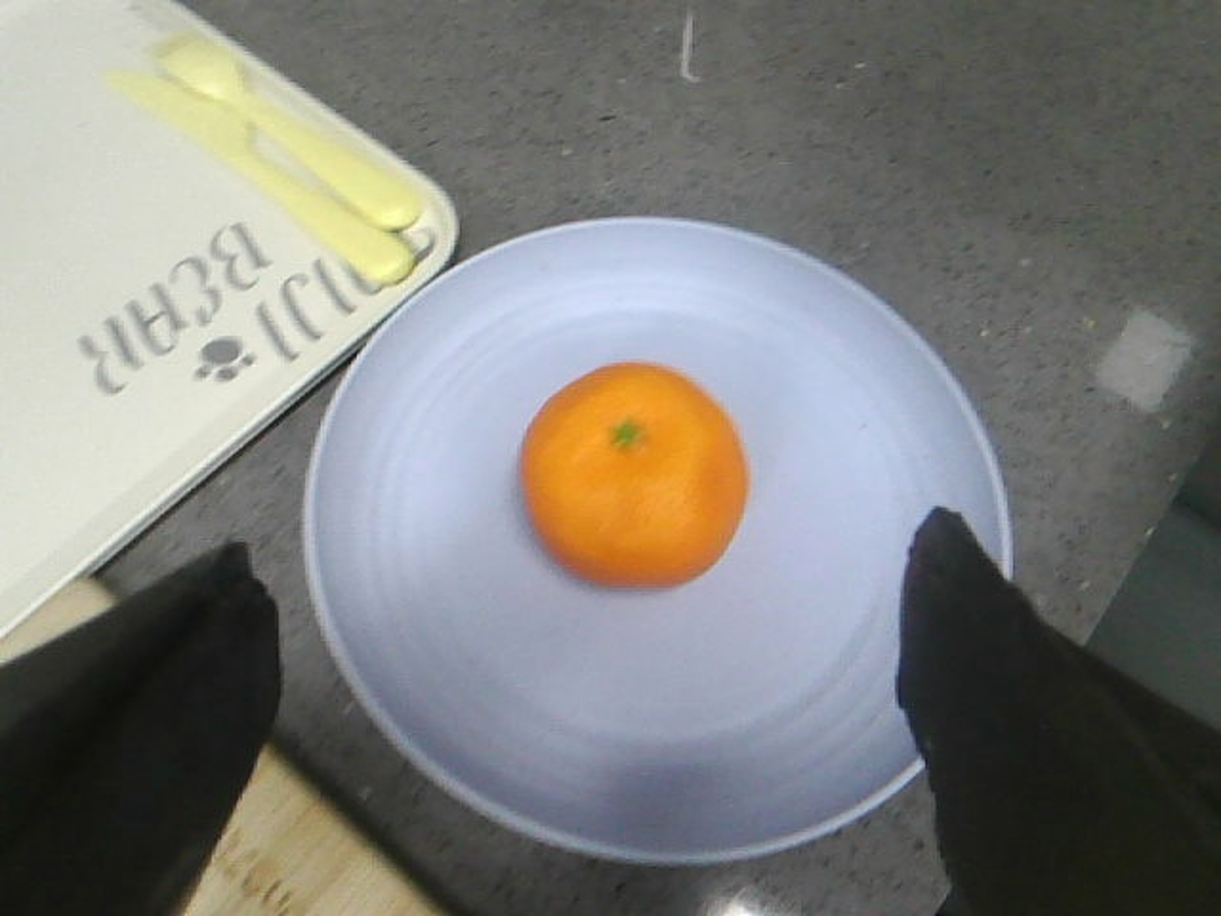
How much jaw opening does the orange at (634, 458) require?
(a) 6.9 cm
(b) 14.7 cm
a
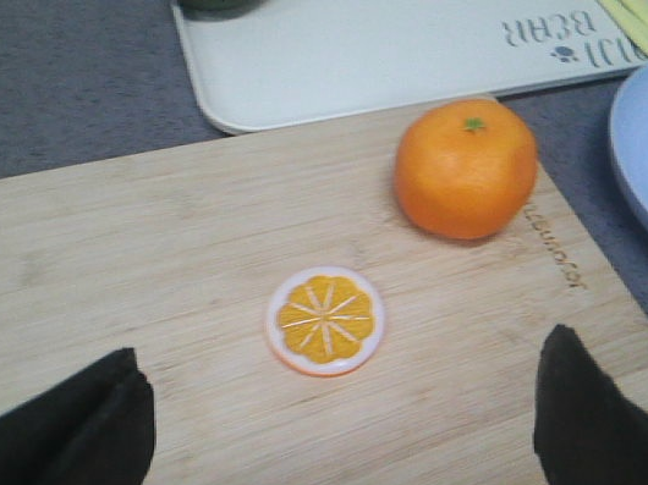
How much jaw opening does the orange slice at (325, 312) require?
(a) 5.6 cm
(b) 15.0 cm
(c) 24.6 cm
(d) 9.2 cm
a
